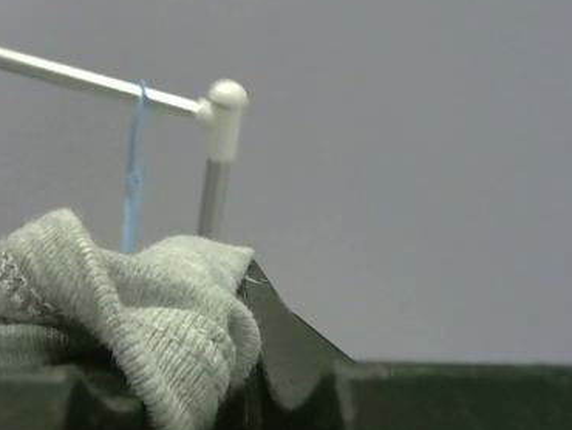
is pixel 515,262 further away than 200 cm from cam no
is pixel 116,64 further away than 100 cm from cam no
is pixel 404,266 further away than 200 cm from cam no
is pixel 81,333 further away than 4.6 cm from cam yes
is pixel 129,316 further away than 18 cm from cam no
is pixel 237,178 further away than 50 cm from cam yes
